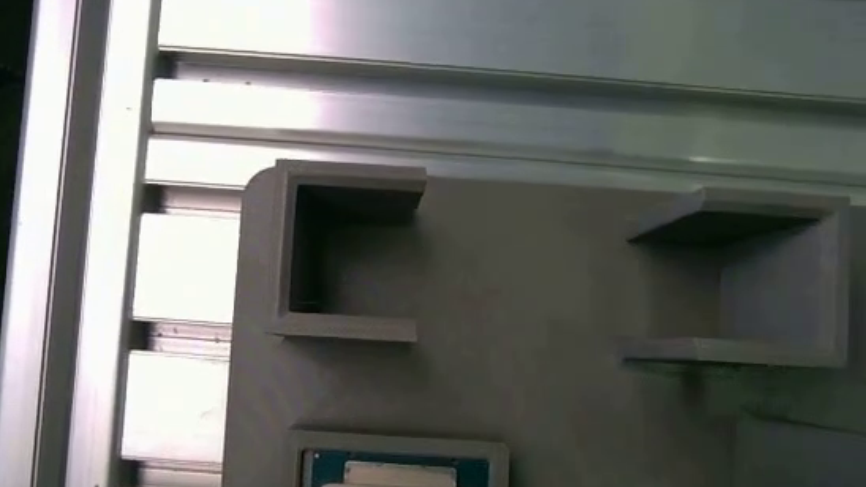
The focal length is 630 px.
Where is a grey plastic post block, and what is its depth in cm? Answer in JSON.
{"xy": [776, 247], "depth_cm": 15.1}
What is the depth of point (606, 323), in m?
0.174
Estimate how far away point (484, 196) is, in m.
0.176
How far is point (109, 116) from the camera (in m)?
0.184
